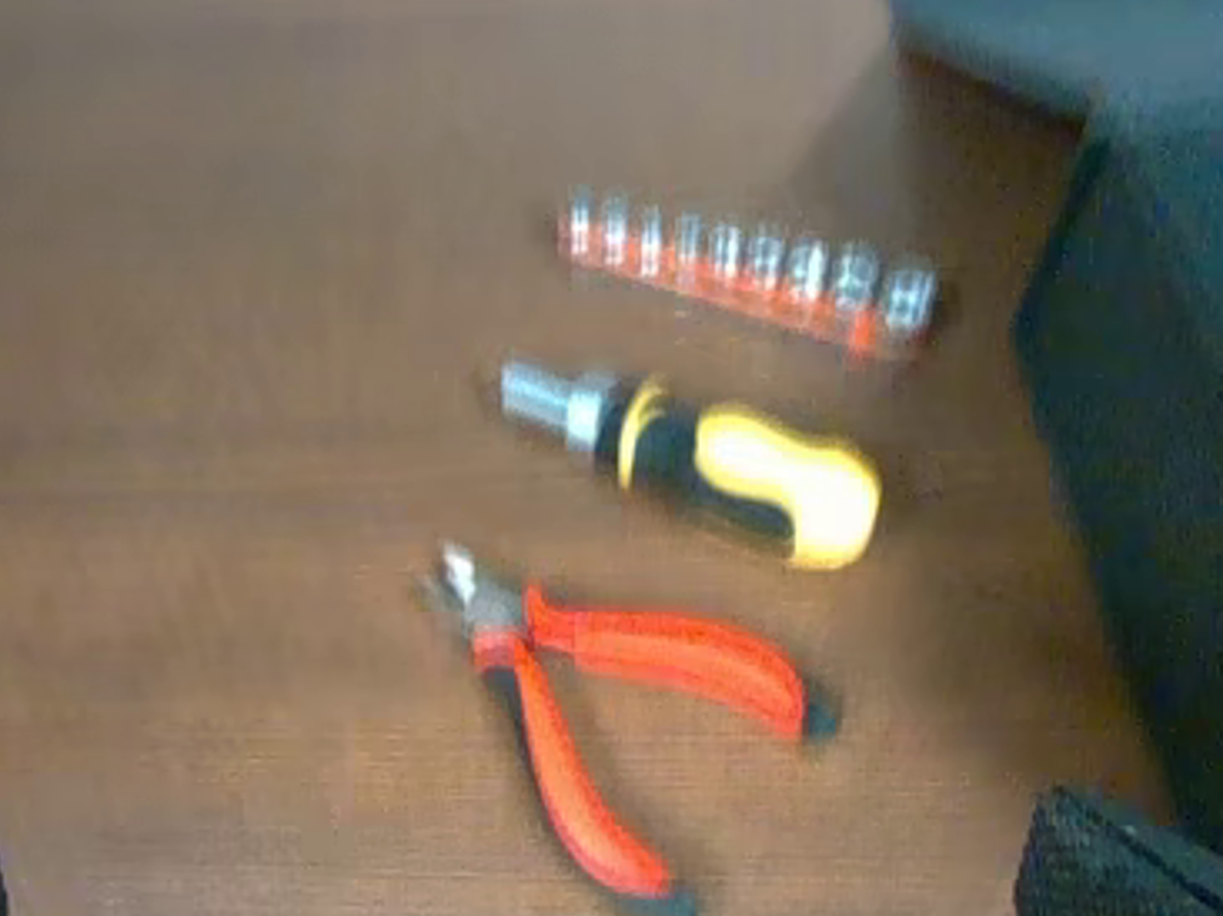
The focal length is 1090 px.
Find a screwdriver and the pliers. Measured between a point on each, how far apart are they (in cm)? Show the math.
Screwdriver: pixel (770, 479), depth ≈ 27.4 cm
Pliers: pixel (690, 653), depth ≈ 26.7 cm
Offset in the image plane ≈ 4.8 cm
Depth offset = 27.4 − 26.7 = 0.7 cm
Distance = √(offset in the image plane² + depth offset²) = √(4.8² + 0.7²) = 4.9 cm
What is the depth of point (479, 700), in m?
0.277
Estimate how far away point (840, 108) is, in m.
0.399
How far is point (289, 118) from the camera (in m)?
0.427
